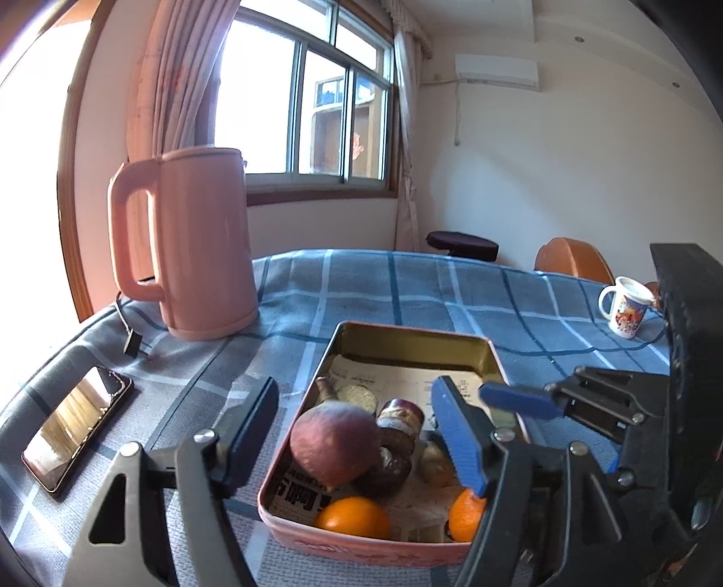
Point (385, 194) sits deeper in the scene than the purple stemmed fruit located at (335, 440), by 7 ft.
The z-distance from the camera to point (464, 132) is 7 ft.
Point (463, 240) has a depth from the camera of 7 ft.
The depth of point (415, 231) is 8 ft.
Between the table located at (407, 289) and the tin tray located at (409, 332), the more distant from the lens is the table.
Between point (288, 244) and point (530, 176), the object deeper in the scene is point (530, 176).
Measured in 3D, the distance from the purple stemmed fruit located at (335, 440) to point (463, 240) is 7 ft.
